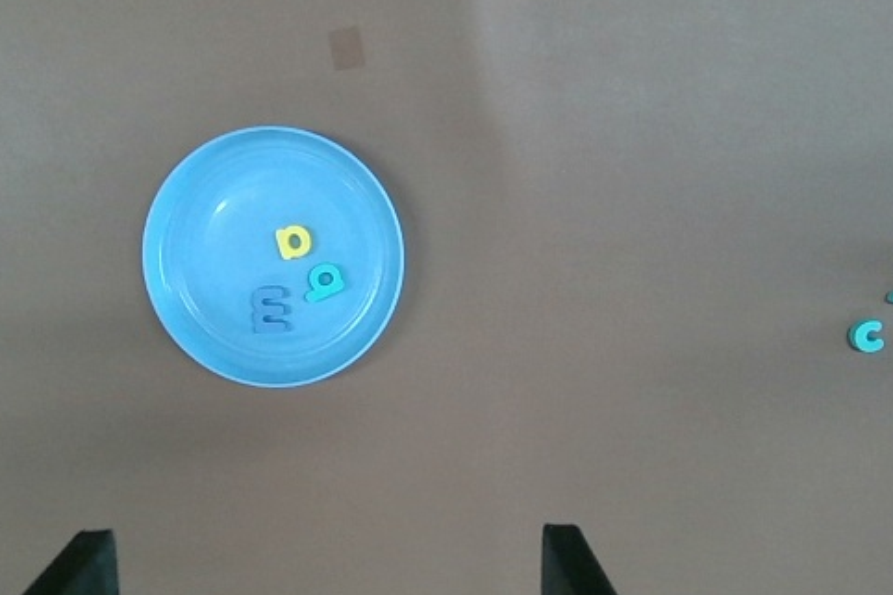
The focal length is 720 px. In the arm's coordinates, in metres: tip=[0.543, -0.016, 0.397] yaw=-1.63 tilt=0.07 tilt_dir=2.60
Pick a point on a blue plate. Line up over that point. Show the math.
Blue plate: pixel (271, 241)
Where the gripper would land: (381, 274)
Gap right in the picture ≈ -0.085 m
Gap up in the picture ≈ 0.025 m
Picture right, in the arm's axes = (cos(yaw), sin(yaw)) = (cos(-1.63), sin(-1.63)) = (-0.059, -0.998)
Picture up, in the arm's axes = (-sin(yaw), cos(yaw)) = (0.998, -0.059)
Move = gap right × picture right + gap up × picture up = -0.085 × (-0.059, -0.998) + 0.025 × (0.998, -0.059) = (0.030, 0.083) m
Target = tip + move = (0.543, -0.016) + (0.030, 0.083) = (0.573, 0.067) m
Length of the move = √(0.030² + 0.083²) = 0.088 m
Lined up before moving (within 0.02 m)? 0.088 ≥ 0.02, so no
